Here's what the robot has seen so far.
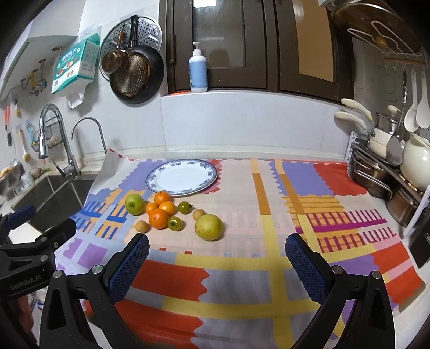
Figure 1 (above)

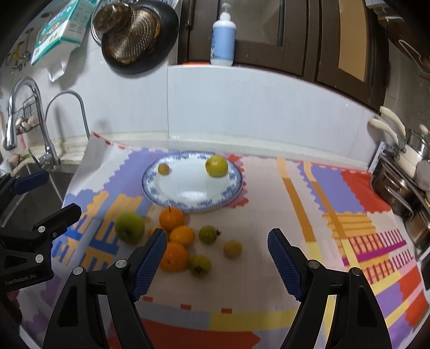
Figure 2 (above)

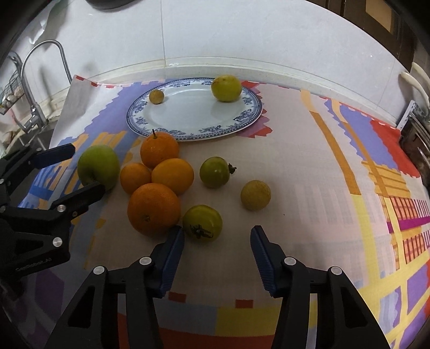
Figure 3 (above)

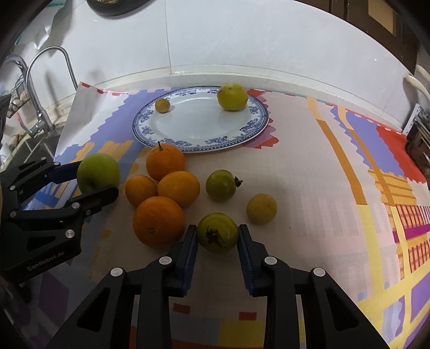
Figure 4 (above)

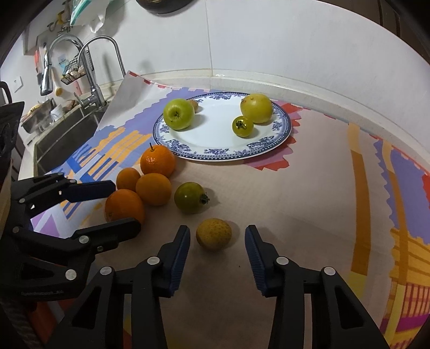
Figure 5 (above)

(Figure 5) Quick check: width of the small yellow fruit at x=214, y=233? ~1.1 in
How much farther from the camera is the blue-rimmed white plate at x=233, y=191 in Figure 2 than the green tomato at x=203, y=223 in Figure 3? 8.4 in
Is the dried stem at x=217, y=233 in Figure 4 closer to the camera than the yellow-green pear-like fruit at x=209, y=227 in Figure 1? yes
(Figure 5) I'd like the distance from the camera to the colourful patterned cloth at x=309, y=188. ~6.4 in
